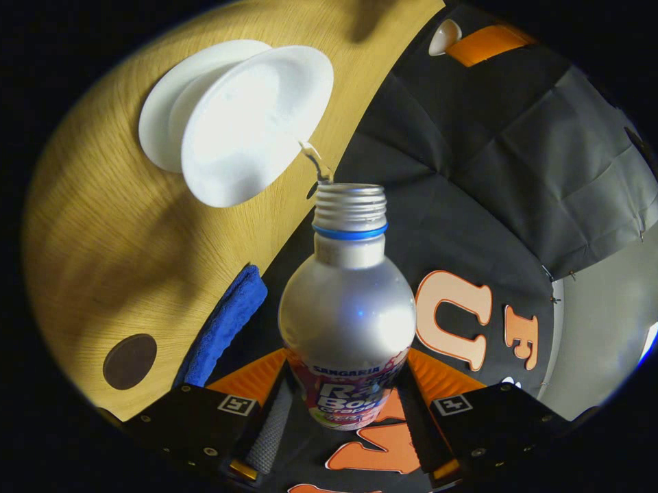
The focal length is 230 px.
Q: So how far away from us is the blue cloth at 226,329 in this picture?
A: about 0.304 metres
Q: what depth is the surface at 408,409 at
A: about 0.078 metres
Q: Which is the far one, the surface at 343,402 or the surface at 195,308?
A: the surface at 195,308
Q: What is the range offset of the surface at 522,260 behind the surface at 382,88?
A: about 0.144 metres
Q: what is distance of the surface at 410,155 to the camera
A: about 0.682 metres
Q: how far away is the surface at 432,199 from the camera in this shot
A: about 0.670 metres
